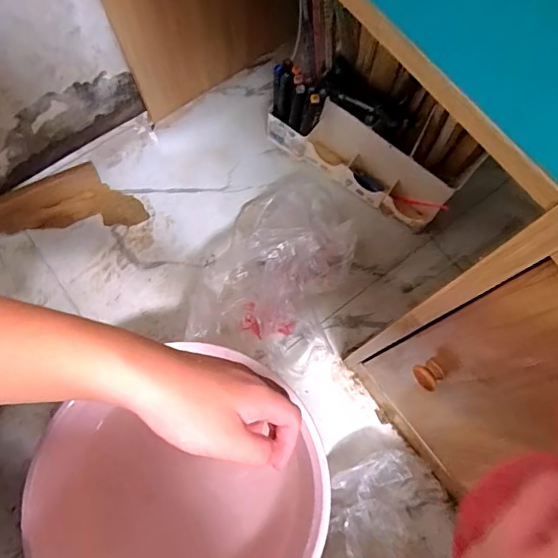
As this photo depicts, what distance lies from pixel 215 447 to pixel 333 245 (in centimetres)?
46.0

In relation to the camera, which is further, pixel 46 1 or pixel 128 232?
pixel 128 232

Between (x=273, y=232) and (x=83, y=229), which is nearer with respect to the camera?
(x=273, y=232)

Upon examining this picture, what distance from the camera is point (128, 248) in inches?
31.67

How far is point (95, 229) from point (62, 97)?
209 millimetres

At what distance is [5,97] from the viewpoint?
66.7cm

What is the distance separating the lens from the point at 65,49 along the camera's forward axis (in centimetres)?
65.8

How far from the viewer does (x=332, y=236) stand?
2.448 feet

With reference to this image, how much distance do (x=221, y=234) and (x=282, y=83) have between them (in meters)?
0.256

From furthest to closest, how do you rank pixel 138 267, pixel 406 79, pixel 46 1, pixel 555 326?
pixel 138 267 > pixel 406 79 > pixel 46 1 > pixel 555 326

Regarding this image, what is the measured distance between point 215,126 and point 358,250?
1.109ft

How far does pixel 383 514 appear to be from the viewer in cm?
64.2

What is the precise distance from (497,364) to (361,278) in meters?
0.463

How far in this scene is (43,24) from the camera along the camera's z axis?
0.618 metres

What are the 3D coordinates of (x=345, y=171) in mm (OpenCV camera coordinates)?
(111, -178, 796)

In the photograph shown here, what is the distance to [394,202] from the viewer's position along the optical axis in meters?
0.789

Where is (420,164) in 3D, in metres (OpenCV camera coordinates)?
(0.232, -0.187, 0.783)

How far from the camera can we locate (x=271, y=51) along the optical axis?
0.853m

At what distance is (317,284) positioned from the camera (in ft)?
2.339

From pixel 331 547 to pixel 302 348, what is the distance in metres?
0.281

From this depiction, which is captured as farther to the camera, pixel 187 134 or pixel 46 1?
pixel 187 134

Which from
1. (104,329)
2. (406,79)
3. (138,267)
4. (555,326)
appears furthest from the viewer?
(138,267)

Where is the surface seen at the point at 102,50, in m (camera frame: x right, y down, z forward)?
(-0.253, -0.328, 0.686)
